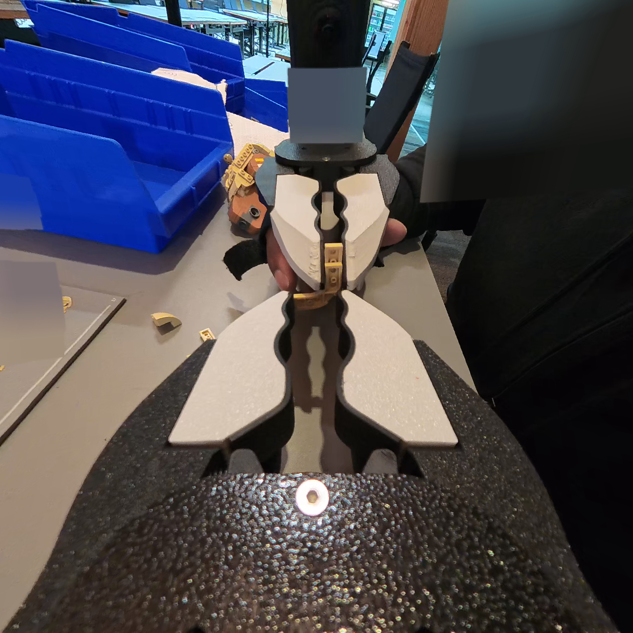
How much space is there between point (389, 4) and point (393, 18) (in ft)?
1.073

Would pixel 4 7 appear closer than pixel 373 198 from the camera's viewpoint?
No

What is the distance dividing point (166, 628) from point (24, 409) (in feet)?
0.618

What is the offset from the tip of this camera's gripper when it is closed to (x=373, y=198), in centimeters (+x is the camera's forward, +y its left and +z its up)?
(0.8, -3.3, 5.6)

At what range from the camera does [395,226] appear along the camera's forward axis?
189mm

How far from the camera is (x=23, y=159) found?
0.641ft

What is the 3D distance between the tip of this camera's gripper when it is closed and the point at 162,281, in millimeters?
172

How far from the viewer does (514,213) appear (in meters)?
0.234

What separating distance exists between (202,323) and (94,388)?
3.13 inches

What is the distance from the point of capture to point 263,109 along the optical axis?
0.654m

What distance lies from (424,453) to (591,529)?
169mm

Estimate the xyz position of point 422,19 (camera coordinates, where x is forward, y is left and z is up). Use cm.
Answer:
(112.7, -44.8, 126.1)

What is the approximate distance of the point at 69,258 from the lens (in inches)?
9.41

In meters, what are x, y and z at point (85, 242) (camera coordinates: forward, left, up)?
(0.256, 0.222, 0.071)

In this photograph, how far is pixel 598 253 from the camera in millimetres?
166

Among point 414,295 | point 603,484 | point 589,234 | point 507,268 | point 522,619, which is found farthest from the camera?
point 414,295

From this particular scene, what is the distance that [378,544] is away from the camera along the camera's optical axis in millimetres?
43

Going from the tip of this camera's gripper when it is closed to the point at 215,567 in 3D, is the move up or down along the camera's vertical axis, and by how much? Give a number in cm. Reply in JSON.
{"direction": "down", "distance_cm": 5.0}

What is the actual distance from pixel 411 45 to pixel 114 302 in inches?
65.04

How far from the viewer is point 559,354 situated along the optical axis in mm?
170

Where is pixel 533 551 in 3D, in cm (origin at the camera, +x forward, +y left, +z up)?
(4.6, -3.8, -4.1)

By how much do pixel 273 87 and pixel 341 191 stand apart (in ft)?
3.050

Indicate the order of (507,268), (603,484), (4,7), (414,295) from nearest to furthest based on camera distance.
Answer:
(603,484) < (507,268) < (414,295) < (4,7)

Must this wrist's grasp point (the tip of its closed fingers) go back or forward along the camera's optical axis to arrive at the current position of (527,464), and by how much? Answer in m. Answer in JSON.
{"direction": "back", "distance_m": 0.085}

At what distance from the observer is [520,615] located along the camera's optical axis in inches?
1.46

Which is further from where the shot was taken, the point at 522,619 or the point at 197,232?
the point at 197,232
